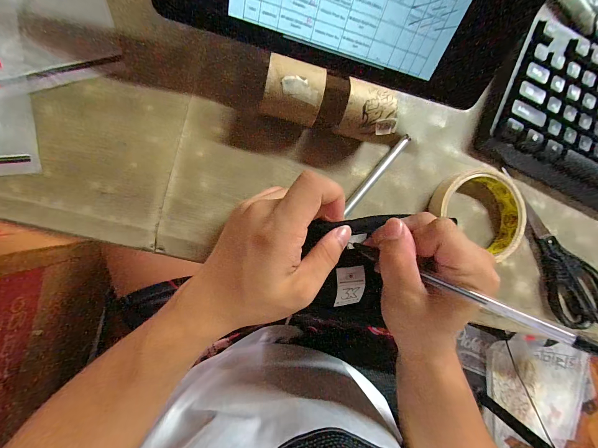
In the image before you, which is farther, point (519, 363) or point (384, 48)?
point (519, 363)

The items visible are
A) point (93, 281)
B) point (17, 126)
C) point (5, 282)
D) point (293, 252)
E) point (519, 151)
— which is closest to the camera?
point (293, 252)

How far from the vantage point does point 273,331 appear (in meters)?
0.396

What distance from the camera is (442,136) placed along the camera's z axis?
262 millimetres

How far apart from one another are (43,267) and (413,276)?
2.482ft

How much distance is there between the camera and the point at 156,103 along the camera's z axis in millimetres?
209

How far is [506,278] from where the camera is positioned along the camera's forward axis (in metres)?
0.273

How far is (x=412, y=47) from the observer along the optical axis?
19.1 cm

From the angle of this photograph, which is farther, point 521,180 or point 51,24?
point 521,180

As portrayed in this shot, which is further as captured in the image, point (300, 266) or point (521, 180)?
point (521, 180)

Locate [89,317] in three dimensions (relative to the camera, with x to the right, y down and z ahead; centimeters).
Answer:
(-53.7, 24.0, 67.4)

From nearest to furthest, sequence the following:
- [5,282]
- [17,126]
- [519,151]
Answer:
1. [17,126]
2. [519,151]
3. [5,282]

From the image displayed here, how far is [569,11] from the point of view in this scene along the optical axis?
0.878ft

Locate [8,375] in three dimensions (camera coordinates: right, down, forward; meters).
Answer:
(-0.576, 0.301, 0.521)

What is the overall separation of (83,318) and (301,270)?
0.763 meters

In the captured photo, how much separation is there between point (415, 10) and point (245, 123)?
0.143 m

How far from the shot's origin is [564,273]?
0.274 m

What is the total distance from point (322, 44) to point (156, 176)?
16.1 cm

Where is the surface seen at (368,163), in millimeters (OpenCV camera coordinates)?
(65, -57, 245)

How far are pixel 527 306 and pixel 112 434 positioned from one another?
0.383 meters

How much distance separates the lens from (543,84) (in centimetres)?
24.9

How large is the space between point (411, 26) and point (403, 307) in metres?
0.191

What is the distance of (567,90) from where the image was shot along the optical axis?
0.829 feet
